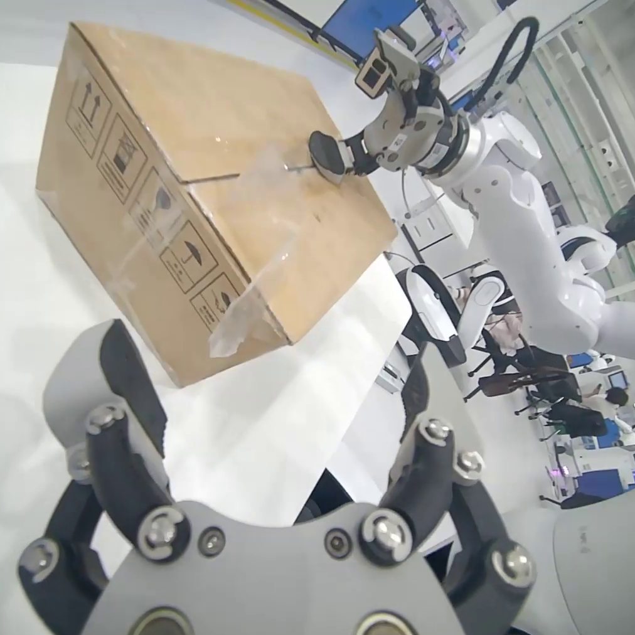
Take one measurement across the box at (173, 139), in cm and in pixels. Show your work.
Actual size ≈ 23.4 cm
Endpoints: (91, 23), (310, 330)
Apparent size = √((310 − 91)² + (330 − 23)²) = 377 px
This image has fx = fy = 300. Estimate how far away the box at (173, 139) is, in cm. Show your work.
Depth = focal length × actual size / apparent size = 300 × 23.4 / 377 = 18.6 cm
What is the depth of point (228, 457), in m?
0.32
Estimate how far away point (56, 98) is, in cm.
19.2
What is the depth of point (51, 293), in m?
0.25
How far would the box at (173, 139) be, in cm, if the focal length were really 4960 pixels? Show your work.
Depth = focal length × actual size / apparent size = 4960 × 23.4 / 377 = 307.9 cm
